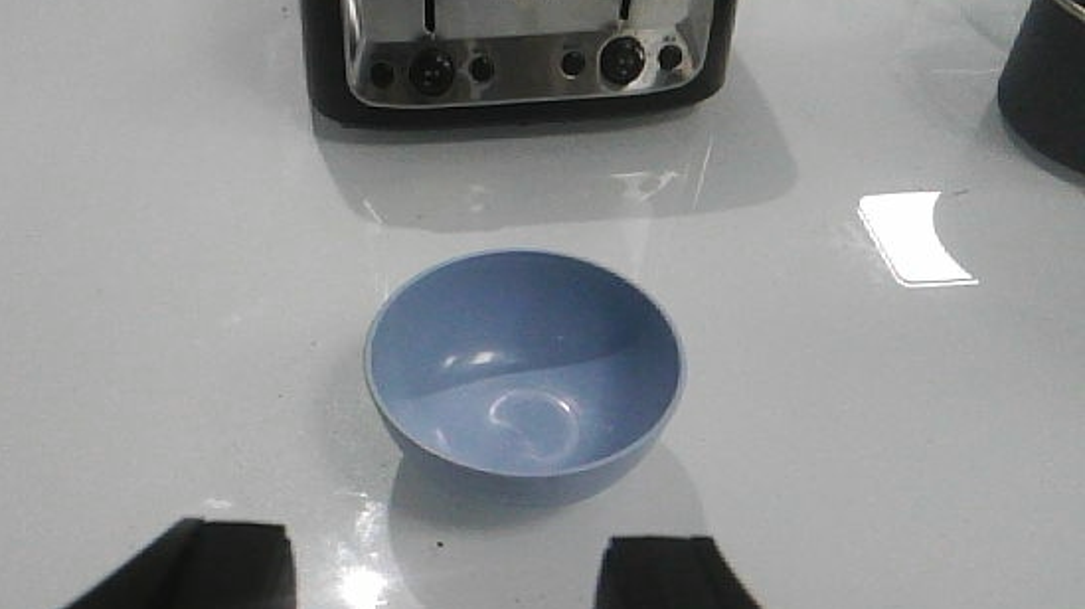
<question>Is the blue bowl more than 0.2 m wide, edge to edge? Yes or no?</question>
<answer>No</answer>
